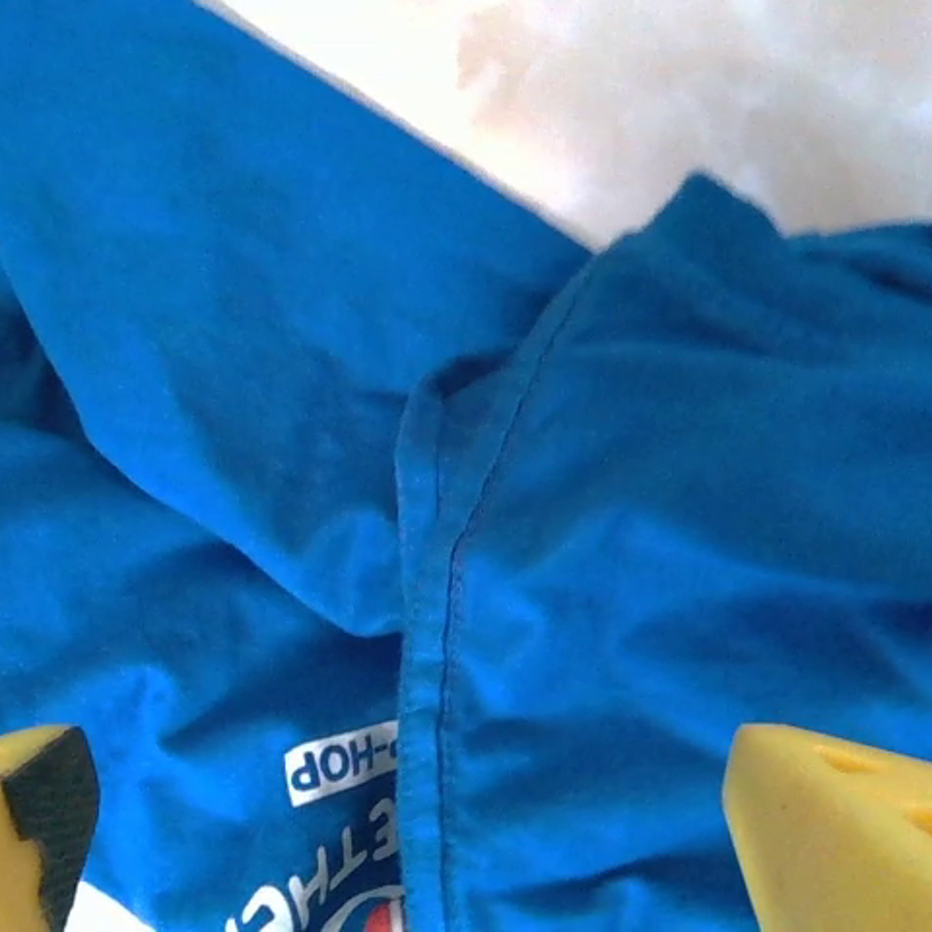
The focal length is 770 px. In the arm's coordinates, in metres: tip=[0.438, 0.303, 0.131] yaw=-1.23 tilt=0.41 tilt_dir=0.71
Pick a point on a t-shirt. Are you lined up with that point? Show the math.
T-shirt: at (270, 389)
Going straight down, the gripper lands at: (451, 643)
Error right in the image ≈ -0.053 m
Error up in the image ≈ 0.052 m
Image right, in the arm's axes = (cos(yaw), sin(yaw)) = (cos(-1.23), sin(-1.23)) = (0.334, -0.942)
Image up, in the arm's axes = (-sin(yaw), cos(yaw)) = (0.942, 0.334)
Move = error right × image right + error up × image up = -0.053 × (0.334, -0.942) + 0.052 × (0.942, 0.334) = (0.031, 0.067) m
New position = tip + move = (0.438, 0.303) + (0.031, 0.067) = (0.469, 0.370) m
Length of the move = √(0.031² + 0.067²) = 0.074 m
Lined up (within 0.02 m)? 0.074 ≥ 0.02, so no
